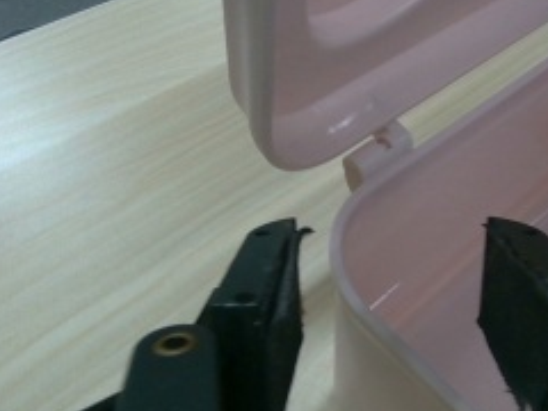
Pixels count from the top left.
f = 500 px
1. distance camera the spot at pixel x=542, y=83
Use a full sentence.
The spot at pixel x=542, y=83 is at a depth of 6.5 in.
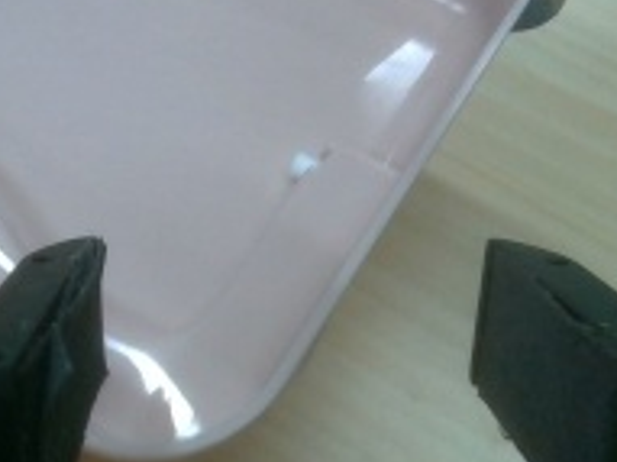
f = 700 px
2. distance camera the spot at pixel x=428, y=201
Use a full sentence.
The spot at pixel x=428, y=201 is at a depth of 10.5 in.
